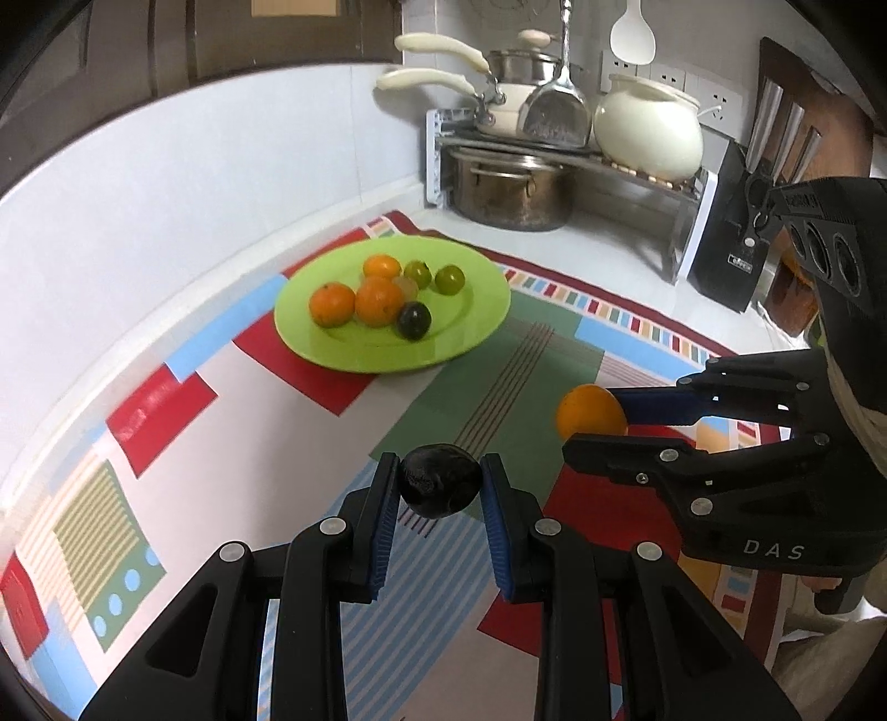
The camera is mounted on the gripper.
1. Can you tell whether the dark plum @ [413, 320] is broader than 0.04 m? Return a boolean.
false
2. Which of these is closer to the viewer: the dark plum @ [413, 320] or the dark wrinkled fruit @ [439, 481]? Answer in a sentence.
Between the dark wrinkled fruit @ [439, 481] and the dark plum @ [413, 320], the nearer to the camera turns out to be the dark wrinkled fruit.
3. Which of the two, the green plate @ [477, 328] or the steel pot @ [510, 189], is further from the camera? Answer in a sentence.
Comparing the steel pot @ [510, 189] and the green plate @ [477, 328], the more distant object is the steel pot.
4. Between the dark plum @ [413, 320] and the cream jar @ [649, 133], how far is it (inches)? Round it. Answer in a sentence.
Going straight from the cream jar @ [649, 133] to the dark plum @ [413, 320] covers 14 in.
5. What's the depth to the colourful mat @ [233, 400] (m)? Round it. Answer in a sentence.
The z-distance from the camera to the colourful mat @ [233, 400] is 0.24 m.
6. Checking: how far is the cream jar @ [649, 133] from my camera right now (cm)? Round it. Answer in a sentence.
The cream jar @ [649, 133] appears at a camera distance of 26 cm.
